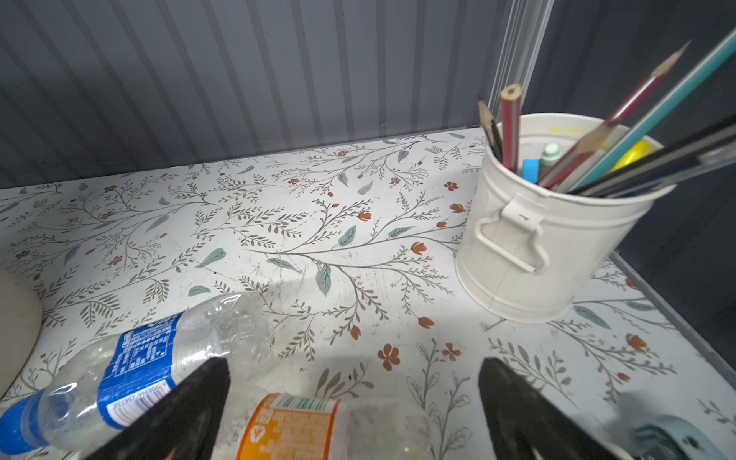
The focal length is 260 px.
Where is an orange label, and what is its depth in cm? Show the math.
Location: (289, 425)
Edge pixels: (248, 425), (331, 434)
Size in pixels = √((331 − 248)² + (434 − 425)²) = 83 px
Actual size ≈ 3.9 cm
Distance from the camera = focal length × actual size / size in pixels = 260 × 3.9 / 83 = 12.2 cm
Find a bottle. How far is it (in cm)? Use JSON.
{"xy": [124, 372], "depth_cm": 14.9}
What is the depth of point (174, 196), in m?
0.371
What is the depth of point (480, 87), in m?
0.426
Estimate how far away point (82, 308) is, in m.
0.251
